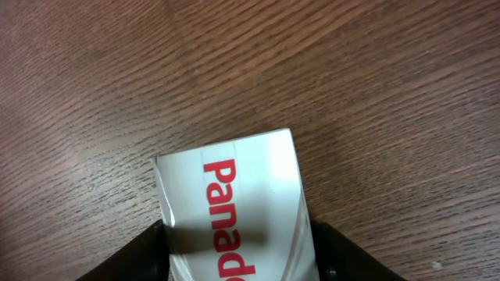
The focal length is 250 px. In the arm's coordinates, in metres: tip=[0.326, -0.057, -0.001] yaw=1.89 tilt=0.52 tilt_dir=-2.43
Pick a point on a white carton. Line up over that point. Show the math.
White carton: pixel (233, 201)
Where the gripper would land: (247, 232)
Offset right in the picture ~ 0.001 m
Offset up in the picture ~ 0.015 m
Picture right, in the arm's axes = (cos(yaw), sin(yaw)) = (cos(1.89), sin(1.89)) = (-0.314, 0.949)
Picture up, in the arm's axes = (-sin(yaw), cos(yaw)) = (-0.949, -0.314)
Move = offset right * picture right + offset up * picture up = 0.001 * (-0.314, 0.949) + 0.015 * (-0.949, -0.314) = (-0.015, -0.004) m
New position = tip + move = (0.326, -0.057) + (-0.015, -0.004) = (0.311, -0.061) m
Distance to move = sqrt((-0.015)**2 + (-0.004)**2) = 0.016 m
Lined up before the move (within 0.02 m)? 0.016 < 0.02, so yes
